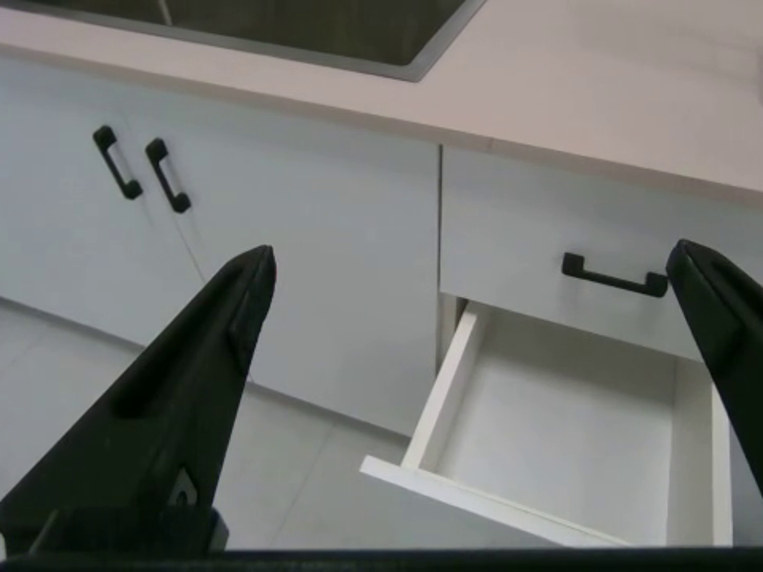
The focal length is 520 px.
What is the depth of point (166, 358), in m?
0.088
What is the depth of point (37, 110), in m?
0.640
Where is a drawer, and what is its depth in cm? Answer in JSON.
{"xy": [569, 445], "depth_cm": 69.3}
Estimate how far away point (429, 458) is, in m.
0.589
